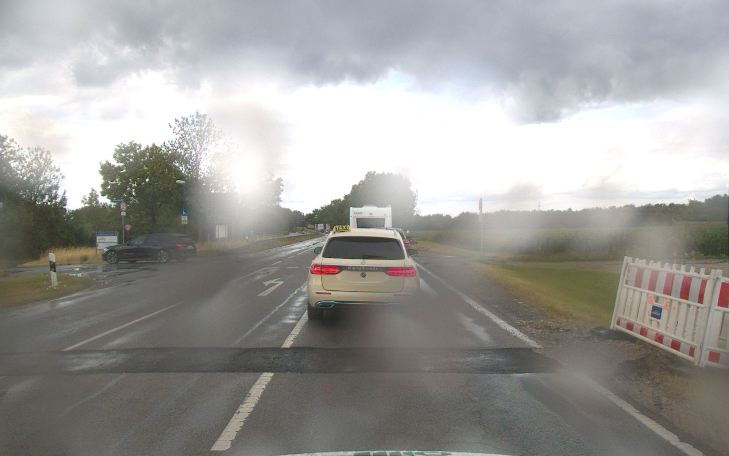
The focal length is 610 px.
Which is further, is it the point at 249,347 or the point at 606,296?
the point at 606,296

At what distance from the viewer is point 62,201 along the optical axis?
61279 millimetres

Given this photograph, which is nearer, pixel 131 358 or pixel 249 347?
pixel 131 358

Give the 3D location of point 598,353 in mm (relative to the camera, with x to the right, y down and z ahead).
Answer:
(2751, 1480, 7402)

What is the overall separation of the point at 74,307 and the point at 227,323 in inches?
196

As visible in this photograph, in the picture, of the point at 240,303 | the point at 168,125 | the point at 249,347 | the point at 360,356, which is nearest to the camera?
the point at 249,347

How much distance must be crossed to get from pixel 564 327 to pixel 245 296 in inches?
286

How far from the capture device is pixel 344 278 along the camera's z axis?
9.15 metres

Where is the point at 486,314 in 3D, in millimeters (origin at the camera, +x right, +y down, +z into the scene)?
(2099, 1552, 11136)

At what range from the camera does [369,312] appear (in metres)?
9.18

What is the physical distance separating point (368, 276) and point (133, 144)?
7588 centimetres

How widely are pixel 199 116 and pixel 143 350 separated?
169 ft

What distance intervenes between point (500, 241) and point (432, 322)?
36.7 meters

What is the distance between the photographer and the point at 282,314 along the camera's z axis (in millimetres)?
10625

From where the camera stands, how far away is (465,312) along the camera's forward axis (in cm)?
1133

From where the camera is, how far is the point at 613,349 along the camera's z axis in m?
7.65

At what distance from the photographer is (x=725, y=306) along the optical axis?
6.53 meters

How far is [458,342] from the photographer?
328 inches

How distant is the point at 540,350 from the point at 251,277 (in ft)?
43.3

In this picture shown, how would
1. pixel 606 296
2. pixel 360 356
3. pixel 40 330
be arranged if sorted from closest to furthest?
pixel 360 356 → pixel 40 330 → pixel 606 296

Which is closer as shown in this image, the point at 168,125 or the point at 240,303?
the point at 240,303

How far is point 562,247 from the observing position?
38.6 meters

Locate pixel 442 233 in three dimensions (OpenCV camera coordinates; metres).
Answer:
(9.16, 1.14, 77.74)
